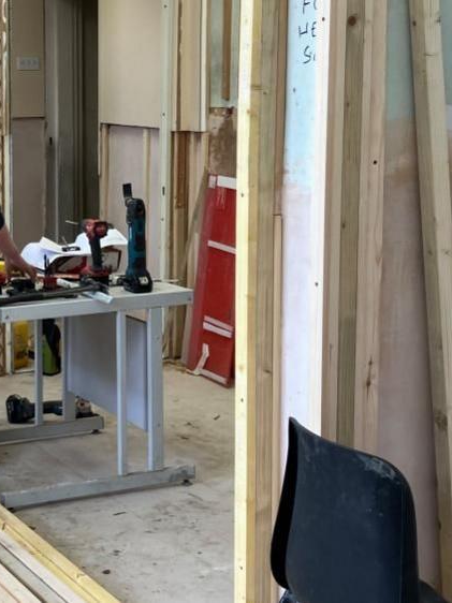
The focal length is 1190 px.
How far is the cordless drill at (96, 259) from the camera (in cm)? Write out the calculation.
Edge pixels: (95, 218), (97, 282)
Real size ≈ 23.9 cm
Apparent size = sqrt((97 - 95)^2 + (282 - 218)^2) = 64 px
Depth = focal length * real size / apparent size = 1190 * 23.9 / 64 = 444.4 cm
